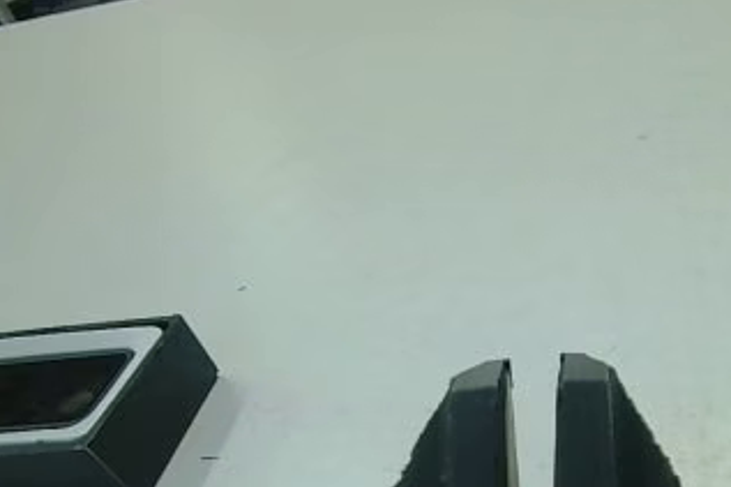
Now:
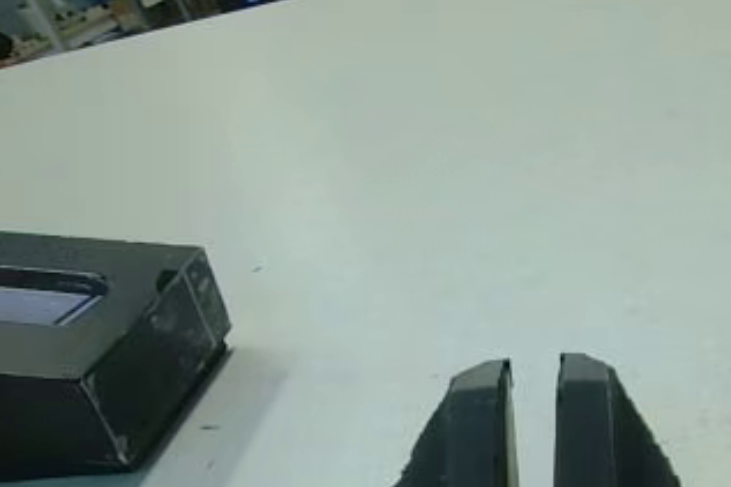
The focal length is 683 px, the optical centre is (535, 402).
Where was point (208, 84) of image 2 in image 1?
[170, 70]
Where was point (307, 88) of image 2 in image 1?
[276, 82]
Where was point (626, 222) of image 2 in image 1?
[605, 252]
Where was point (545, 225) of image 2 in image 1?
[527, 251]
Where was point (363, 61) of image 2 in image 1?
[332, 54]
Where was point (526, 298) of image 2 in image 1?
[512, 329]
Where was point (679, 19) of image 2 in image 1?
[650, 29]
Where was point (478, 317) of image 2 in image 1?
[466, 347]
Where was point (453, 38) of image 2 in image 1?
[424, 33]
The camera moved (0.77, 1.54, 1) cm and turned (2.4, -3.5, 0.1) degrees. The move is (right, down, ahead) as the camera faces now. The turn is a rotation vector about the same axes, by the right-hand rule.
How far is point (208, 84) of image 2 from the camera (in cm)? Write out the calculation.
Match in image 1: (170, 70)
Lens distortion: small
Without the rotation = (170, 70) rotated by (-2.4, 3.5, -0.1) degrees = (228, 114)
Disparity in y = 114 - 84 = 30 px
Pixels from centre = 114 - 402 = -288 px
Depth = (focal length · move down - pixels from centre · move ahead) / disparity = (683 · 1.54 - (-288) · 1) / 30 = (1051.82 - (-288)) / 30 = 1339.82 / 30 = 44.7 cm
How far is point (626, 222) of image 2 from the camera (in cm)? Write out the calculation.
Match in image 1: (605, 252)
Lens distortion: small
Without the rotation = (605, 252) rotated by (-2.4, 3.5, -0.1) degrees = (646, 280)
Disparity in y = 280 - 222 = 58 px
Pixels from centre = 280 - 402 = -122 px
Depth = (focal length · move down - pixels from centre · move ahead) / disparity = (683 · 1.54 - (-122) · 1) / 58 = (1051.82 - (-122)) / 58 = 1173.82 / 58 = 20.2 cm
